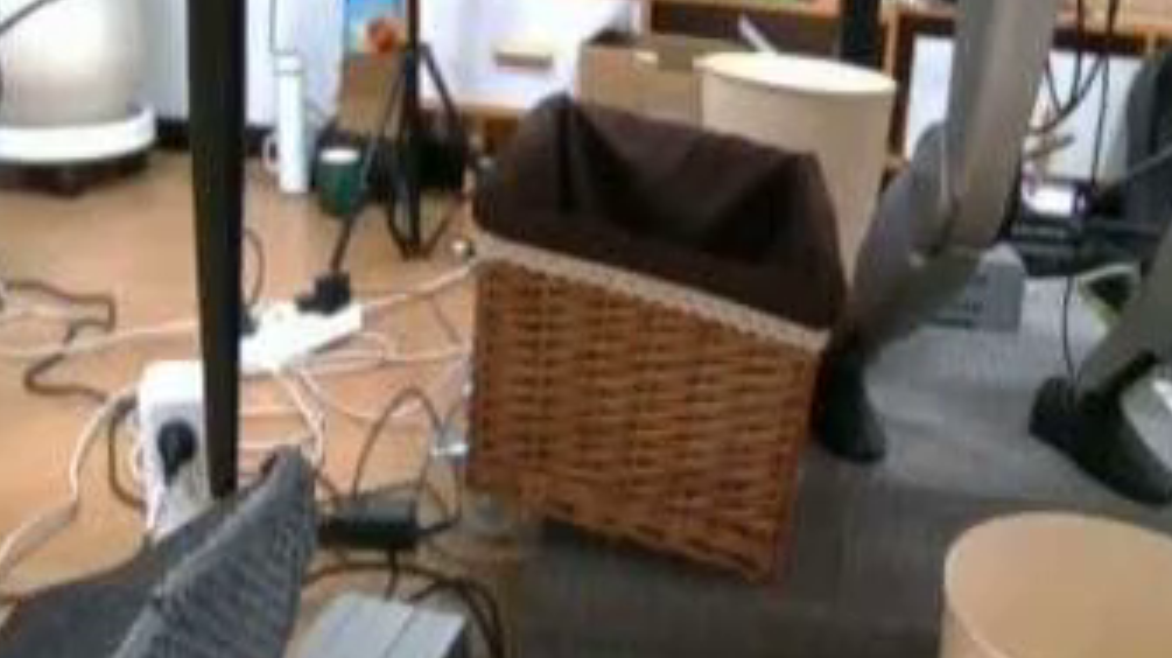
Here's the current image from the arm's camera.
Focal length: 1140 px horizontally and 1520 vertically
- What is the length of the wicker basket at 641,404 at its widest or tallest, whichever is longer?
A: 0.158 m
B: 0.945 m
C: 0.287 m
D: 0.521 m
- C
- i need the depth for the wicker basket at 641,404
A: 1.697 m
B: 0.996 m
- B
